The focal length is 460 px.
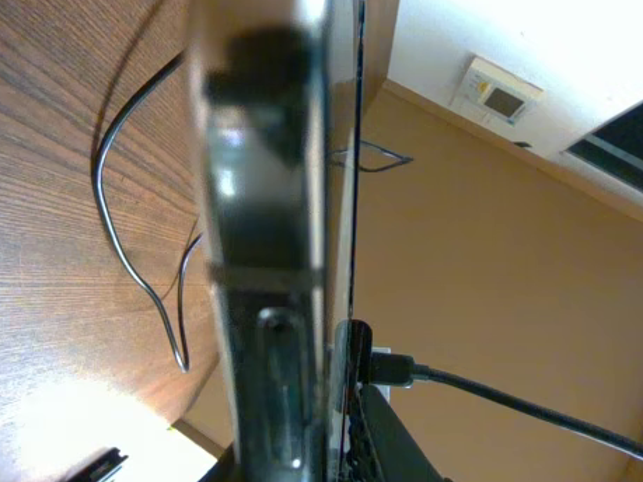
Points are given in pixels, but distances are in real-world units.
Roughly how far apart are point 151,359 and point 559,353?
71.6 centimetres

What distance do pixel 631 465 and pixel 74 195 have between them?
0.98 m

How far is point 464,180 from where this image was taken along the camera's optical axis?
0.91m

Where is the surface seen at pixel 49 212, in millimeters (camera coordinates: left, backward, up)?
(141, -239, 15)

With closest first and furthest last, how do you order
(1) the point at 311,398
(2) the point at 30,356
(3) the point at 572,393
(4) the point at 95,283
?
1. (1) the point at 311,398
2. (2) the point at 30,356
3. (4) the point at 95,283
4. (3) the point at 572,393

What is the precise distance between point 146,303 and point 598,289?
0.81m

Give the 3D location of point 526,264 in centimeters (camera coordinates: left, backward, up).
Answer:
(-39.6, -86.5, -4.5)

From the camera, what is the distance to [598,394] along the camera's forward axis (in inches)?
32.18

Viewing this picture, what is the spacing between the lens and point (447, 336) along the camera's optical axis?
33.93 inches

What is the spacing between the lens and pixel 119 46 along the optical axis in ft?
0.73

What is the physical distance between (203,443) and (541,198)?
82.3 centimetres

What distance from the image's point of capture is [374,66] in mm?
790

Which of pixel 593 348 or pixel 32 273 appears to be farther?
pixel 593 348

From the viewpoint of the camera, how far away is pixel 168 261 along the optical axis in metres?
0.41

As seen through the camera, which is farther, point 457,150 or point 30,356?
point 457,150

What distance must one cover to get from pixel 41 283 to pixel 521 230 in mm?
827

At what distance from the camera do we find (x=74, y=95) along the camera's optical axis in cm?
21.2

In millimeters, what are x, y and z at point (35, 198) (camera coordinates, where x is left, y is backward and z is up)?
(139, -225, 21)

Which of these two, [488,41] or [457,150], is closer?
[488,41]

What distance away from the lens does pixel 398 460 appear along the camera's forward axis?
63 mm

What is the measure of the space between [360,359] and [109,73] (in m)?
0.18

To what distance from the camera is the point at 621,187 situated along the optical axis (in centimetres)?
85.5

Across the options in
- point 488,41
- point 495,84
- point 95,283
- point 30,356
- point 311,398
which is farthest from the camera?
point 495,84
